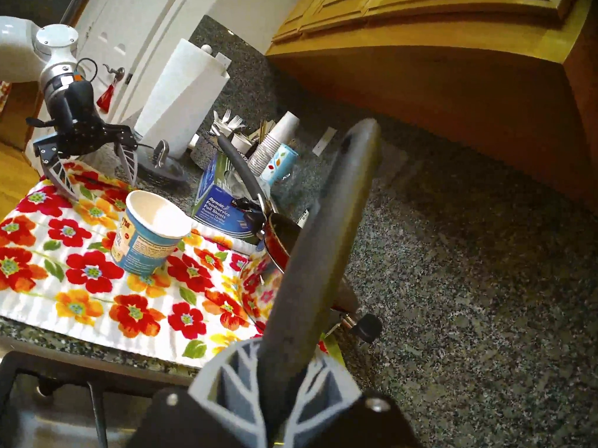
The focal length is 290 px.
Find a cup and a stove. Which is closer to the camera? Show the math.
Cup: pixel (156, 237), depth: about 33.8 cm
Stove: pixel (39, 423), depth: about 18.8 cm
Compare the depths: 18.8 < 33.8
Closer: stove
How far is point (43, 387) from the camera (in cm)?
19.6
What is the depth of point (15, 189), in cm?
150.8
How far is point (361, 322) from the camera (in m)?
0.433
